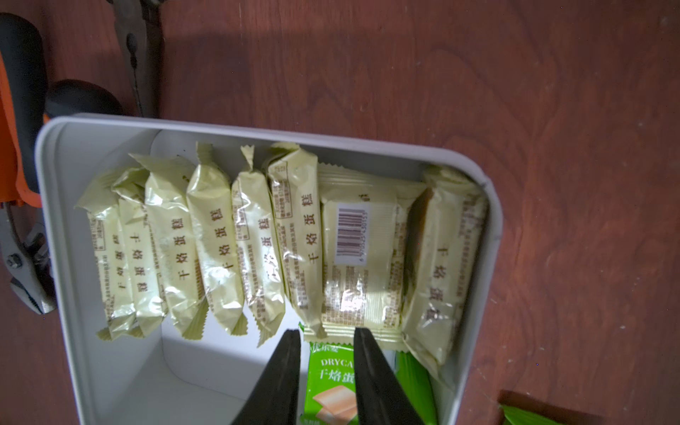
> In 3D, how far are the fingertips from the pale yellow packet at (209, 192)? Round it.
8 cm.
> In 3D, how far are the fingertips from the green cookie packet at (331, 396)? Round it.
7 cm.
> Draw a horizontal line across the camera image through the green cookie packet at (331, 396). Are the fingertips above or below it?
Above.
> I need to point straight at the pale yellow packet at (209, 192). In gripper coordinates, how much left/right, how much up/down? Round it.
Left by 6 cm, then up by 5 cm.
